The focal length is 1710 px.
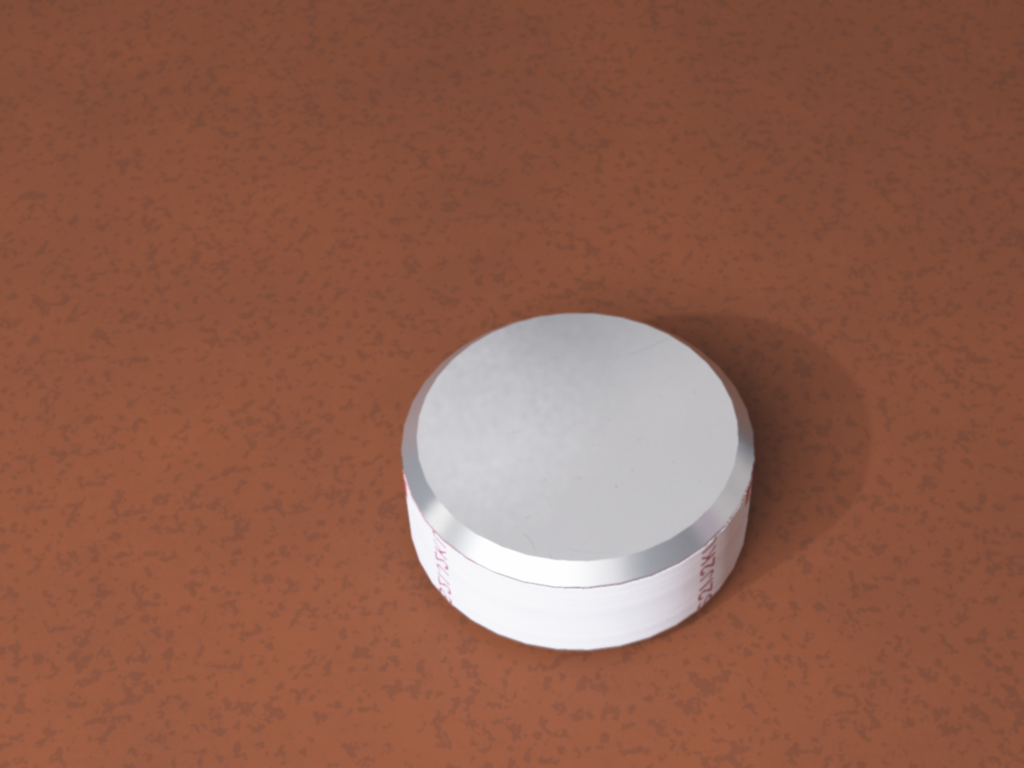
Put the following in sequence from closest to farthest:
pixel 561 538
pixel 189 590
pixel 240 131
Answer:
pixel 561 538 < pixel 189 590 < pixel 240 131

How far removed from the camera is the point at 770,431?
1.487ft

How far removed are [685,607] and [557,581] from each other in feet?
0.124

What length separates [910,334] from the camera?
0.474 m

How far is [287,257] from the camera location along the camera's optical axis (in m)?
0.503

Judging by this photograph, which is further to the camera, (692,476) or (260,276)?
(260,276)

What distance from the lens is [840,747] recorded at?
39.2 centimetres

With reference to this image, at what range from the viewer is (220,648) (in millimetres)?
415

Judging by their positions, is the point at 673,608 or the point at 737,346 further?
the point at 737,346

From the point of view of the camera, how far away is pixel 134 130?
544mm

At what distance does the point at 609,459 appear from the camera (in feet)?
1.327

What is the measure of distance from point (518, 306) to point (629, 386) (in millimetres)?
76

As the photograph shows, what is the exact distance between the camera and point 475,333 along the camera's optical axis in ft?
1.577

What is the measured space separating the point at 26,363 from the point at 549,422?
160 mm

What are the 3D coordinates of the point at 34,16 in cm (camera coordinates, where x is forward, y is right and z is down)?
(58.5, -16.3, -12.5)

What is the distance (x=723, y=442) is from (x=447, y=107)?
0.611 feet

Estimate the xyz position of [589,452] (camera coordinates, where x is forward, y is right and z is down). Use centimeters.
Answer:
(40.6, 1.8, 1.6)
